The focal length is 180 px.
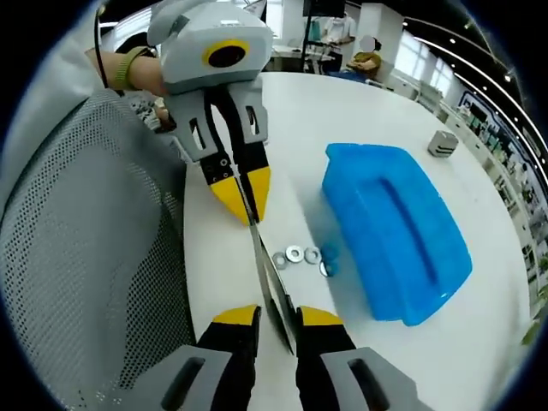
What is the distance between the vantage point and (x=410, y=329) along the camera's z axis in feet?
0.375

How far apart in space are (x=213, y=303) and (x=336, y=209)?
141 mm

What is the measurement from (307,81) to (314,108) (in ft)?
0.812

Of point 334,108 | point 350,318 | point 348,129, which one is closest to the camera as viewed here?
point 350,318

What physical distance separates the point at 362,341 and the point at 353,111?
1.406 ft

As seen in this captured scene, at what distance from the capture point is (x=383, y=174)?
0.656 feet

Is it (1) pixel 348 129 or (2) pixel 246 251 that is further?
(1) pixel 348 129

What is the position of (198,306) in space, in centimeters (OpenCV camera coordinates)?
(-6.3, 7.1, 12.4)

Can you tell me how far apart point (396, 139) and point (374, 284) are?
33.3cm

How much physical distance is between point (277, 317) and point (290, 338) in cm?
2.0

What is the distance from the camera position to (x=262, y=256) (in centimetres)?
15.1

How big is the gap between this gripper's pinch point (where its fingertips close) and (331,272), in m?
0.050

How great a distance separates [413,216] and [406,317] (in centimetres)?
14.1

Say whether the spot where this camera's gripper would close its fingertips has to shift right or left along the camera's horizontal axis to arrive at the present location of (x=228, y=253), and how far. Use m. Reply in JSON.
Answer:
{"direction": "left", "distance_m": 0.046}

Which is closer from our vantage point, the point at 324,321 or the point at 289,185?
the point at 324,321

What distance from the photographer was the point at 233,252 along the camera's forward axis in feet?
0.497

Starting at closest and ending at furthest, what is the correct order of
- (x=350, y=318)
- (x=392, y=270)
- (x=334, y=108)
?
(x=392, y=270) < (x=350, y=318) < (x=334, y=108)

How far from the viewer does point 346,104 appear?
36.1 cm

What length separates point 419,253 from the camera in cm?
15.4

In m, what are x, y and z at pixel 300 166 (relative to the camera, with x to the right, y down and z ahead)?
(0.030, -0.064, 0.213)

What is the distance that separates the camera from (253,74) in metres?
0.104

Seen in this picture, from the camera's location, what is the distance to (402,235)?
16.6 cm

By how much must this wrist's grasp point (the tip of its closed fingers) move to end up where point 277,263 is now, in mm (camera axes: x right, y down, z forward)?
(-3, -24, 23)

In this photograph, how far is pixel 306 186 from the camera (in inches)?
7.73

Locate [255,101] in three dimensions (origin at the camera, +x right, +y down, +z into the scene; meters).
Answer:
(-0.017, -0.098, 0.127)

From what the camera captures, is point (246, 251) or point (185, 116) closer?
point (185, 116)

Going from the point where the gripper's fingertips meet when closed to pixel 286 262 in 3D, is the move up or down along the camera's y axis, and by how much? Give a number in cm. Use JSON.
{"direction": "up", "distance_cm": 2.5}
